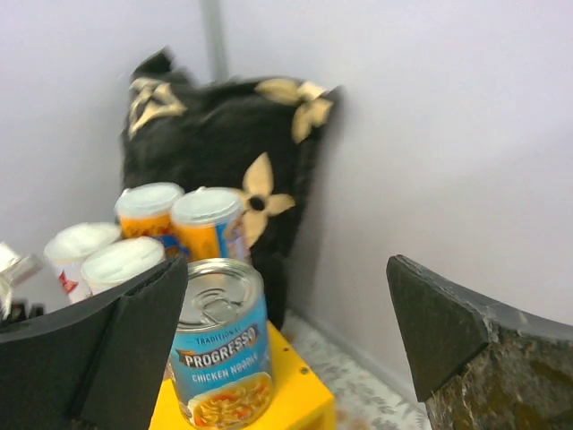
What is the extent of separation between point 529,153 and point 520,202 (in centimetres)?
6.0

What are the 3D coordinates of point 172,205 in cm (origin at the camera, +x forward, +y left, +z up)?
(33.2, 11.1, 1.3)

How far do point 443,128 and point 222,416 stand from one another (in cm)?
42.8

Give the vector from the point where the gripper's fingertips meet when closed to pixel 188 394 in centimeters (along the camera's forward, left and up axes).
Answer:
(10.8, 7.4, -11.1)

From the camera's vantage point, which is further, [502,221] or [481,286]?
[481,286]

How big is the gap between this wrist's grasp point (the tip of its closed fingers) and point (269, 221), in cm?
46.6

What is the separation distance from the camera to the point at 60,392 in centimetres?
6.8

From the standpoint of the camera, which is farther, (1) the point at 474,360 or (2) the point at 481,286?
(2) the point at 481,286

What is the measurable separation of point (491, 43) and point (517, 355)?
445 mm

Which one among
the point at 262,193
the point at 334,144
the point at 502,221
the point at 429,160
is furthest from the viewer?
the point at 334,144

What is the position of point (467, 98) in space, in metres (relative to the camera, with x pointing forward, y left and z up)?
(0.436, -0.223, 0.152)

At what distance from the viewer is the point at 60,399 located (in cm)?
6.8

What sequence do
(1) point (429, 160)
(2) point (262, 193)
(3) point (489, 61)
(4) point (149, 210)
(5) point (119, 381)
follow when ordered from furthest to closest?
(2) point (262, 193)
(1) point (429, 160)
(3) point (489, 61)
(4) point (149, 210)
(5) point (119, 381)

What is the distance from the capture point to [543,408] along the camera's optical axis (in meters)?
0.062

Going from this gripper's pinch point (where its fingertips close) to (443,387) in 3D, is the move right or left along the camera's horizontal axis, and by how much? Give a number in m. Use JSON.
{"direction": "right", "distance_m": 0.044}

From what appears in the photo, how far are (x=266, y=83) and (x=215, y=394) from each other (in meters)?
0.469

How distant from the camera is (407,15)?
459mm

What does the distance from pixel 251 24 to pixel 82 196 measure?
484mm

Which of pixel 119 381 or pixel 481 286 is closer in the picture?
pixel 119 381

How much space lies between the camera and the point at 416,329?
11.7 centimetres

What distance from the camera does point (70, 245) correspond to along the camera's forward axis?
318 millimetres

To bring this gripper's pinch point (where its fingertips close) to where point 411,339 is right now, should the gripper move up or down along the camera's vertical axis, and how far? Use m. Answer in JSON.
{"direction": "down", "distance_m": 0.024}

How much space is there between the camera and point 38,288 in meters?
0.708

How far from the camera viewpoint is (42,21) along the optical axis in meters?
0.585

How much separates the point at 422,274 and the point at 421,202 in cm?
44.8

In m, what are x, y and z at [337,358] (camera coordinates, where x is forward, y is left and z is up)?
(0.762, -0.103, -0.304)

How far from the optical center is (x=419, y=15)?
0.448 meters
